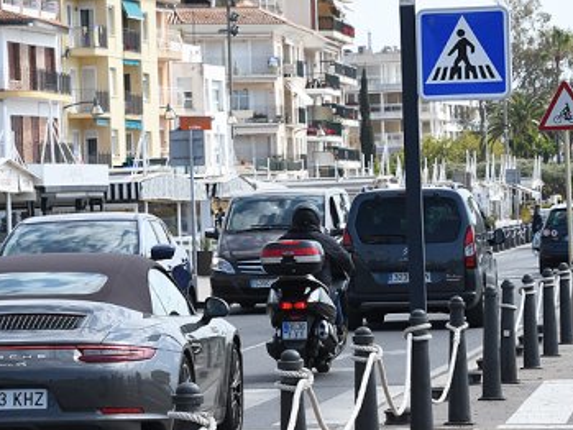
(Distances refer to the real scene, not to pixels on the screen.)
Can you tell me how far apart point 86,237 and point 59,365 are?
33.4 ft

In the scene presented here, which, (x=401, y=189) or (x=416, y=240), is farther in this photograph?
(x=401, y=189)

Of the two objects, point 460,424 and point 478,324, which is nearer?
point 460,424

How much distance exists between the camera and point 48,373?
543 inches

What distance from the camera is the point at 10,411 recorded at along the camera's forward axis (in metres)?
13.8

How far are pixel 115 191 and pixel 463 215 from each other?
46.8 meters

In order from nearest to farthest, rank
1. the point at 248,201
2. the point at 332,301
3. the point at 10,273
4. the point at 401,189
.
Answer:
1. the point at 10,273
2. the point at 332,301
3. the point at 401,189
4. the point at 248,201

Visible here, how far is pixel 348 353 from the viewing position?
1122 inches

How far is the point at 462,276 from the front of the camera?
31.8 m

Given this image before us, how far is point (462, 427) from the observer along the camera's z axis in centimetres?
1736

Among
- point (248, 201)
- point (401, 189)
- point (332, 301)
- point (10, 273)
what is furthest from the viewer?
point (248, 201)

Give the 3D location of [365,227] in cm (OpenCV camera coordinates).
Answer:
(110, 17, 3195)

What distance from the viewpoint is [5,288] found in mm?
14919

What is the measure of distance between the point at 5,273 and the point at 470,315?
17.8m

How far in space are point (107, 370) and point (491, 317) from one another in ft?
20.3

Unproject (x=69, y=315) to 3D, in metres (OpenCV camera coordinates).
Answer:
(-1.36, 0.63, 14.20)

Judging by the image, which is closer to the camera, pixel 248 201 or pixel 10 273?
pixel 10 273

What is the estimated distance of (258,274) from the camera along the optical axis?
3710 cm

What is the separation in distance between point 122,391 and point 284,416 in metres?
3.54

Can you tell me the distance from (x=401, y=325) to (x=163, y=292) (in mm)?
18429

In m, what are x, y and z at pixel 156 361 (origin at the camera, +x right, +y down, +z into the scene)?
(-0.81, 0.92, 14.19)

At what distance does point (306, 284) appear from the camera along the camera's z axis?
21.4 meters

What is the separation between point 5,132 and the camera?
72754mm
